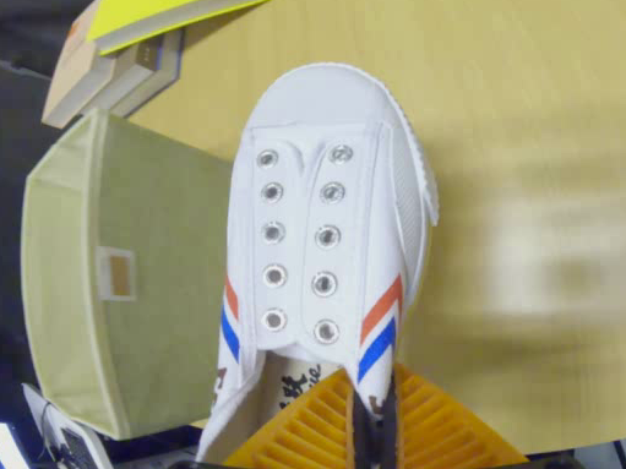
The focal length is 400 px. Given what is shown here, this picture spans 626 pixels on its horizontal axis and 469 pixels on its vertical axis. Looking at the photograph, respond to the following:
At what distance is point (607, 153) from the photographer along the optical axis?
199 millimetres

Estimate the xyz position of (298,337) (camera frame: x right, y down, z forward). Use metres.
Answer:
(-0.006, 0.040, 0.129)

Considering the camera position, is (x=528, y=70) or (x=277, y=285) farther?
(x=528, y=70)

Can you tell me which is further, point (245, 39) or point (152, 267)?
point (245, 39)

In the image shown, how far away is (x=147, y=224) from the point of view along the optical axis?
0.910ft

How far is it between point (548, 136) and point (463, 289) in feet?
0.436

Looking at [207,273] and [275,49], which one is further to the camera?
[275,49]

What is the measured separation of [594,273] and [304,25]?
15.25 inches

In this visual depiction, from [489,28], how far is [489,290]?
241 mm

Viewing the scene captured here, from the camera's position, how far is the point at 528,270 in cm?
22.1

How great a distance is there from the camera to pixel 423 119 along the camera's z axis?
0.279 metres

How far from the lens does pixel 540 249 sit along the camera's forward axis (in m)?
0.218

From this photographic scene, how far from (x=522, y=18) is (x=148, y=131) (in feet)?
1.062

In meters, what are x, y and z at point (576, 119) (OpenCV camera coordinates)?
(0.176, -0.088, 0.213)

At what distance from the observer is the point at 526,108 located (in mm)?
234

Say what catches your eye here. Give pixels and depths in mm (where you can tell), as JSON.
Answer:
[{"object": "white canvas shoe", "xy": [327, 227], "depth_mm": 132}, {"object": "wooden table", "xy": [622, 75], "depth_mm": 194}, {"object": "laptop", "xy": [34, 462]}, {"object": "pale green fabric storage box", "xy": [121, 270], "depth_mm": 253}]

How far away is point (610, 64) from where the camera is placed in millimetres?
200

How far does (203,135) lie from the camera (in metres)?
0.429
